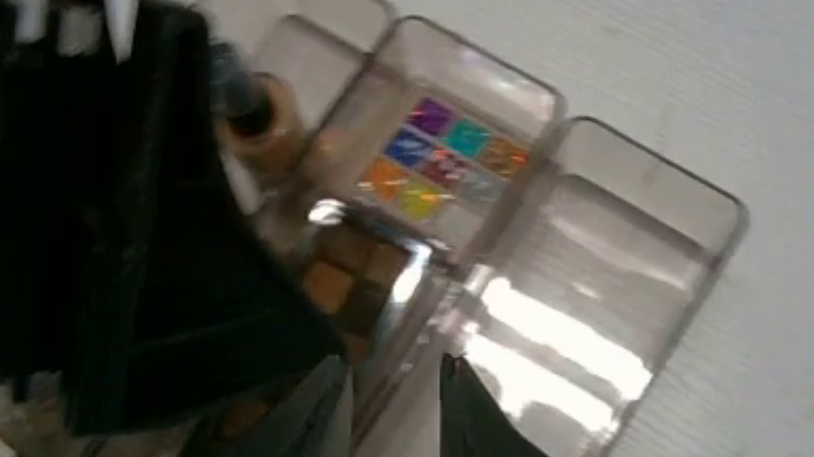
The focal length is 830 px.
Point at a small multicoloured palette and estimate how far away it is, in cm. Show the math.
Pixel: (440, 172)
Edges: (392, 137), (495, 200)
Span in the image = sqrt((495 - 392)^2 + (200 - 137)^2) = 121 px
True span ≈ 5.4 cm
Depth = focal length * true span / span in the image = 830 * 5.4 / 121 = 37.0 cm
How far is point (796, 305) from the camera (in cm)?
35.6
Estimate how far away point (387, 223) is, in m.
0.35
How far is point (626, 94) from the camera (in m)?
0.38
